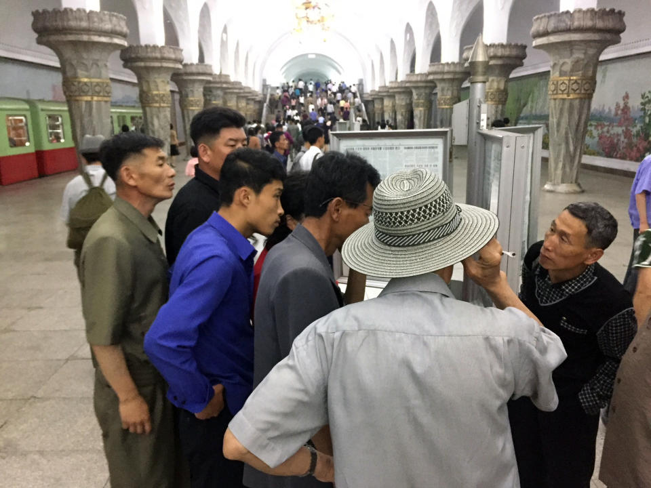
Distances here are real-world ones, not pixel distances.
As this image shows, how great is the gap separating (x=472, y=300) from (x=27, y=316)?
422cm

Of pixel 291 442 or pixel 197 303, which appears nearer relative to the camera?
pixel 291 442

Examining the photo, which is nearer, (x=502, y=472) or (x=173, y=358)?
(x=502, y=472)

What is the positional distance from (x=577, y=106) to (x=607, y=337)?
9.43 meters

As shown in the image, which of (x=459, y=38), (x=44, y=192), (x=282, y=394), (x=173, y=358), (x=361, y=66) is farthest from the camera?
(x=361, y=66)

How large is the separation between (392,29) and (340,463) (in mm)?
29879

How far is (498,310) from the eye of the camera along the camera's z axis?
1082mm

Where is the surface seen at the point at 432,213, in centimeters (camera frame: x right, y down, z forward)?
(23, -7, 110)

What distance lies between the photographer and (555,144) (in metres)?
10.2

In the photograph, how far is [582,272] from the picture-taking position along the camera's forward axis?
75.4 inches

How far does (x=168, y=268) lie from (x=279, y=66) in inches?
2184

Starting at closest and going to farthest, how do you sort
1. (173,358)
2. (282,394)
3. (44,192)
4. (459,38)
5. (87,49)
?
(282,394) < (173,358) < (87,49) < (44,192) < (459,38)

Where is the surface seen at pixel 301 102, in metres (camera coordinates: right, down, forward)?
(-1.66, -9.80, 35.41)

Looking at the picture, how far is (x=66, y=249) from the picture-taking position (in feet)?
23.5

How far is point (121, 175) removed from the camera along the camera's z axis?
1.96m

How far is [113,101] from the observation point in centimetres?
2148

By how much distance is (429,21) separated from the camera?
69.3ft

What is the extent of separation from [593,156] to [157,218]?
42.9ft

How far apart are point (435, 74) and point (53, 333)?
15.8m

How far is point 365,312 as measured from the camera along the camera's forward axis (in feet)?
3.53

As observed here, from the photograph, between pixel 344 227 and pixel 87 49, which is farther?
pixel 87 49

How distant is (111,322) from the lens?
173 centimetres

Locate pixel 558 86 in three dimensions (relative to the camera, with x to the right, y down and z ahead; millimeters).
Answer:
(4501, -3047, 9914)
